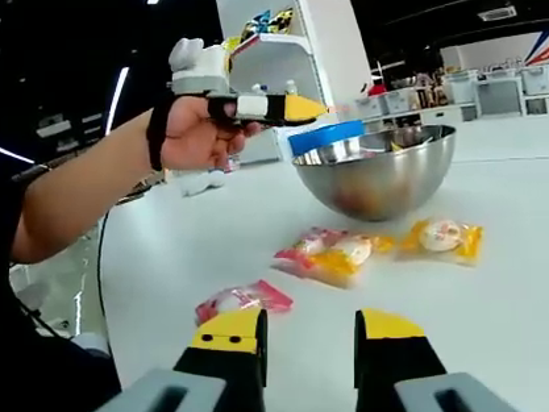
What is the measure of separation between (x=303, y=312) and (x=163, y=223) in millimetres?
501

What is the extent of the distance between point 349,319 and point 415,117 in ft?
8.474

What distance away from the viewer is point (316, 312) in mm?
195

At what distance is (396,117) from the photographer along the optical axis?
241.9cm

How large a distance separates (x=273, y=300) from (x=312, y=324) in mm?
41

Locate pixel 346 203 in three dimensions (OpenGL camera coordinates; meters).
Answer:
(0.072, 0.002, -0.271)

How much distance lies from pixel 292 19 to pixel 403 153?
1.266 m

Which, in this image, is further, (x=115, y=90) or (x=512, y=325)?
(x=115, y=90)

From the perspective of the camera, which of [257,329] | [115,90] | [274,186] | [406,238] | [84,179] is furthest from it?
[115,90]

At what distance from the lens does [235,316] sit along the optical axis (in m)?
0.103

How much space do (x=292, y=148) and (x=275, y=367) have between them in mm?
983

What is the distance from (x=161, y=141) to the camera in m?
0.289

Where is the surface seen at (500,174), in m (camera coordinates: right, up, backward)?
(0.328, 0.038, -0.305)

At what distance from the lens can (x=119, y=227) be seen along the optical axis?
28.20 inches

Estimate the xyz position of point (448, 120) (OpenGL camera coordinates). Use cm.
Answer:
(147.8, 71.4, -195.8)

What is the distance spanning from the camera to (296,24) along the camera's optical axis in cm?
113.5

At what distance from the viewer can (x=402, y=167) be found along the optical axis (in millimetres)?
224

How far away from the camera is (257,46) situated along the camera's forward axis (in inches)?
41.38

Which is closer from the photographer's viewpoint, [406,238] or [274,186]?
[406,238]

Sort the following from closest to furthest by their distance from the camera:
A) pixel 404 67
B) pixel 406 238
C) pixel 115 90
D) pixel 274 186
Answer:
pixel 406 238 → pixel 274 186 → pixel 115 90 → pixel 404 67

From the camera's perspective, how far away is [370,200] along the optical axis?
25.4cm

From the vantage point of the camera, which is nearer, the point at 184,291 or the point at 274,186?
the point at 184,291

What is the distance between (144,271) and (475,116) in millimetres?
2446
